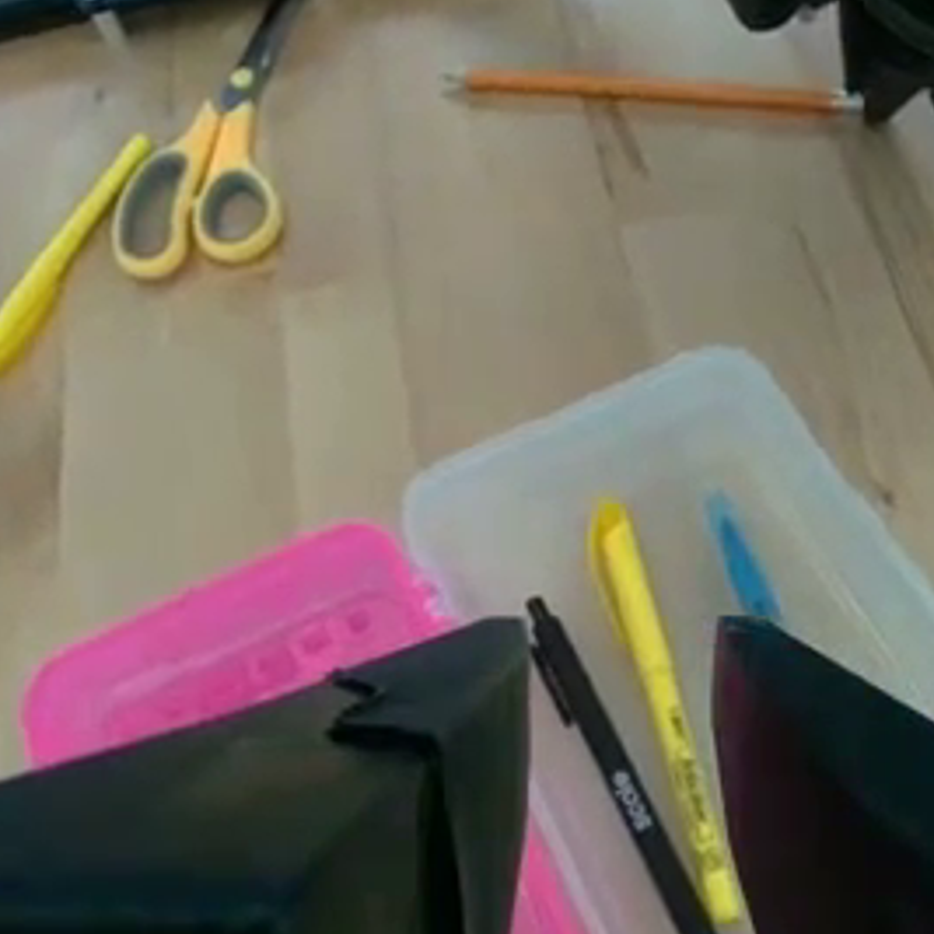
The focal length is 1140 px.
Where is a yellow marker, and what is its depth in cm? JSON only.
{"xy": [617, 561], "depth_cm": 36.9}
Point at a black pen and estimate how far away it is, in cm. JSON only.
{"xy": [561, 669], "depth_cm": 35.9}
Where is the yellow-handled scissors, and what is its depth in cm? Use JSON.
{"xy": [197, 201], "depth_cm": 49.3}
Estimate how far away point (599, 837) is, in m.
0.338
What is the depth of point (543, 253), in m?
0.462
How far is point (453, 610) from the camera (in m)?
0.360
